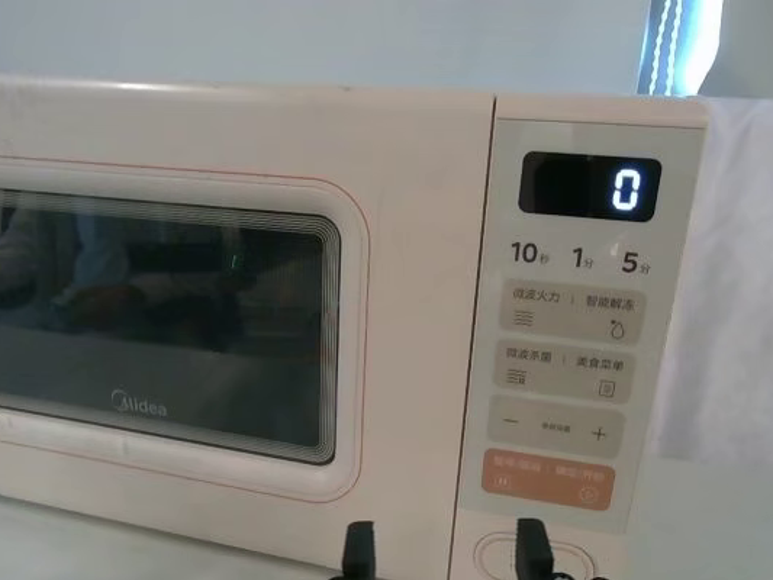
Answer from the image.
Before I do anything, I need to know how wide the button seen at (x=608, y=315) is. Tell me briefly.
About 2.2 cm across.

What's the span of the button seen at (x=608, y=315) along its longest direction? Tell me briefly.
About 5.8 cm, I think.

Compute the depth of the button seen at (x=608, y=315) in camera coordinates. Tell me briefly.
23.7 cm, roughly.

